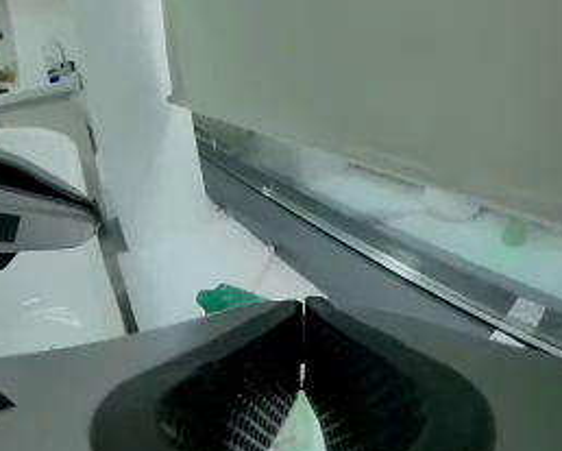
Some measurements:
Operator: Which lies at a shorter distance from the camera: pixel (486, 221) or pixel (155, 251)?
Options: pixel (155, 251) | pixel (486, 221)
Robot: pixel (486, 221)
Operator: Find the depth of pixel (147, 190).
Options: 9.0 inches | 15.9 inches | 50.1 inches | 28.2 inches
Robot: 28.2 inches
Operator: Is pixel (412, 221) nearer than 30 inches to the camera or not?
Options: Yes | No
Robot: Yes
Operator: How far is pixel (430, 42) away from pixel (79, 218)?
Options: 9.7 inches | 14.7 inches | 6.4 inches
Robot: 9.7 inches
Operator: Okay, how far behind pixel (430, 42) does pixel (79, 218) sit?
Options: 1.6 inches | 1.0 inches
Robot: 1.6 inches
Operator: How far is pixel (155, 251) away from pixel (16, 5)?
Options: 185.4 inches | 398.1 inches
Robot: 185.4 inches
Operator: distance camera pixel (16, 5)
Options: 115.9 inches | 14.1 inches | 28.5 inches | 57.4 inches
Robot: 115.9 inches
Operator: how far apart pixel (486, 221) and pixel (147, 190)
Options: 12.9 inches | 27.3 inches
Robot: 27.3 inches
